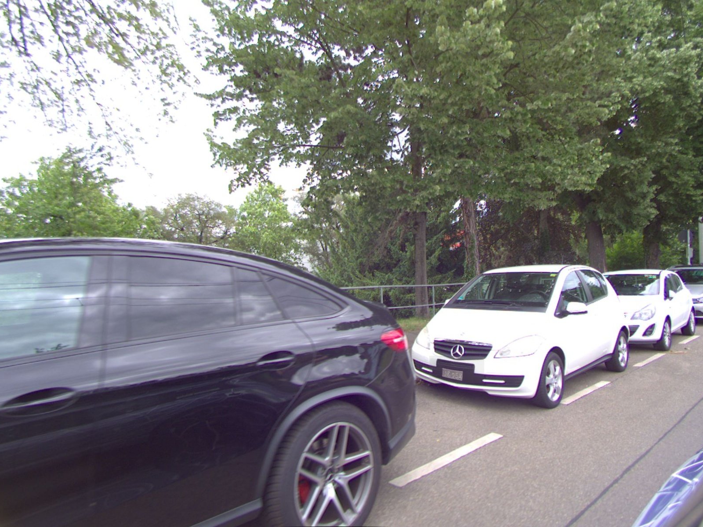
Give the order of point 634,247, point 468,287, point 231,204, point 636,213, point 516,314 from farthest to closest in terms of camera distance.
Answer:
point 231,204 → point 634,247 → point 636,213 → point 468,287 → point 516,314

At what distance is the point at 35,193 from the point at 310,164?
11177 mm

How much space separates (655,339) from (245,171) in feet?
30.0

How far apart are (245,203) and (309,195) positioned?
3598 centimetres

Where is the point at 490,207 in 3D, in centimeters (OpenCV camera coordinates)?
(1013, -396, 3234)

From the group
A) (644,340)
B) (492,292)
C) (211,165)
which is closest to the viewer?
(492,292)

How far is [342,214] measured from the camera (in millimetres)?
9197

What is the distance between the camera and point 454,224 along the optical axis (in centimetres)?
2795

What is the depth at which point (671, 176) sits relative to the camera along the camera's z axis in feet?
67.4

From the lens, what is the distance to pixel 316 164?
37.8 feet

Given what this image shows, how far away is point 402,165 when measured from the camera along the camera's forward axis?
803cm

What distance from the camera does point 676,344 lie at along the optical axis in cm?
870

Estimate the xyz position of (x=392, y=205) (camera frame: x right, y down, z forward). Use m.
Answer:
(0.73, -1.01, 7.94)

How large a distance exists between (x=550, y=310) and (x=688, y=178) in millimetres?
19480

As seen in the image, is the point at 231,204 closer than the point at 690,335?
No

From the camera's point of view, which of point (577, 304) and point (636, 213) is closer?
point (577, 304)

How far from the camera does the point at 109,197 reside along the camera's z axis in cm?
4346

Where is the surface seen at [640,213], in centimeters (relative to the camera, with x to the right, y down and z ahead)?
(1186, -200, 1839)

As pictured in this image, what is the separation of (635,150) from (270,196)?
118 ft

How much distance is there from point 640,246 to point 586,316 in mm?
28350

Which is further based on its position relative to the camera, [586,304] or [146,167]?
[146,167]

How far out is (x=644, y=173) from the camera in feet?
59.6

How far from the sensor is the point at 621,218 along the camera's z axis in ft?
60.5
